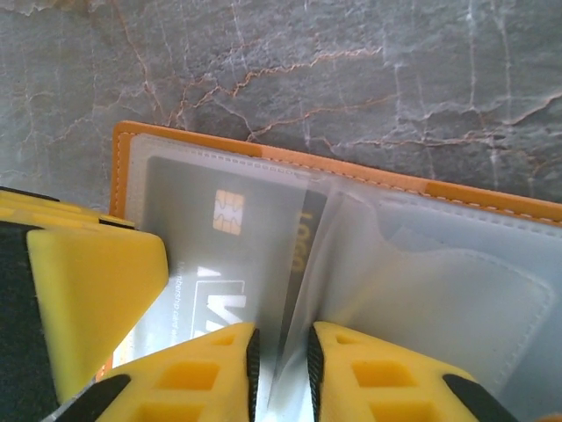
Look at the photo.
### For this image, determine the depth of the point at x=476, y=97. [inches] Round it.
About 3 in.

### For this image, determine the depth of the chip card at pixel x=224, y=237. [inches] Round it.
About 4 in.

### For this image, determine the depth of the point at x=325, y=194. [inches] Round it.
About 3 in.

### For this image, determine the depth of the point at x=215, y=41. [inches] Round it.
About 4 in.

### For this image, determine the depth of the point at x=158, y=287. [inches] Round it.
About 4 in.

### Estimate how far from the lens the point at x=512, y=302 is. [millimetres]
I'd say 65 mm.

